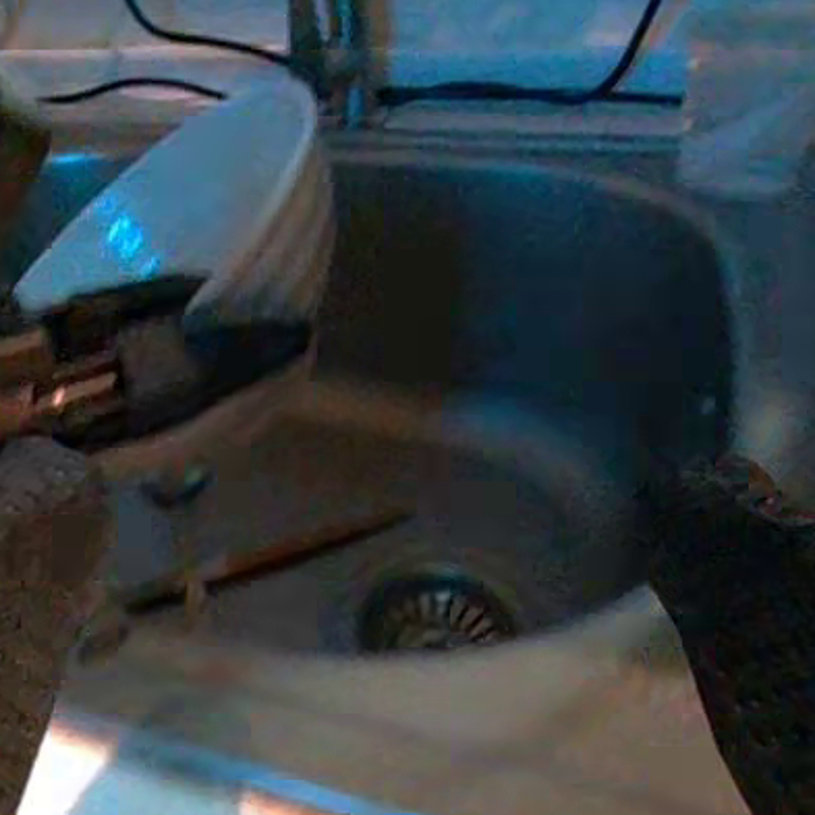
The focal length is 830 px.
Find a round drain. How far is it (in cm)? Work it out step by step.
Position in the image: (438, 610)
Endpoints: (360, 611), (507, 606)
Apparent size = sqrt((507 - 360)^2 + (611 - 606)^2) = 147 px
Physical size ≈ 7.6 cm
Distance from the camera = focal length * physical size / apparent size = 830 * 7.6 / 147 = 42.9 cm
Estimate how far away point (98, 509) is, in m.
0.099
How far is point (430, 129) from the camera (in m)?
0.476
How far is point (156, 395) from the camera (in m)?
0.173
